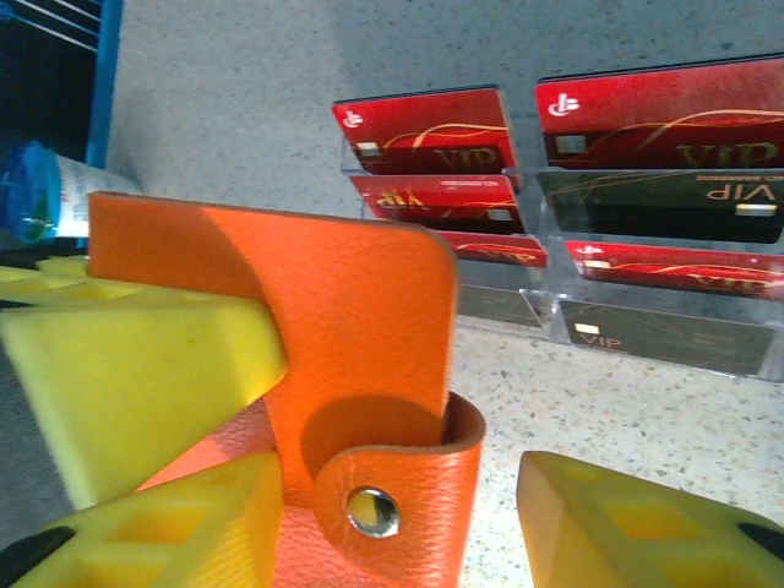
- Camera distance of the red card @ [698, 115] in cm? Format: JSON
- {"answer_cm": 16.0}
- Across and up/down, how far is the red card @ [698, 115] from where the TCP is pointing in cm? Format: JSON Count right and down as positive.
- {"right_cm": 10.1, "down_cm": -5.7}
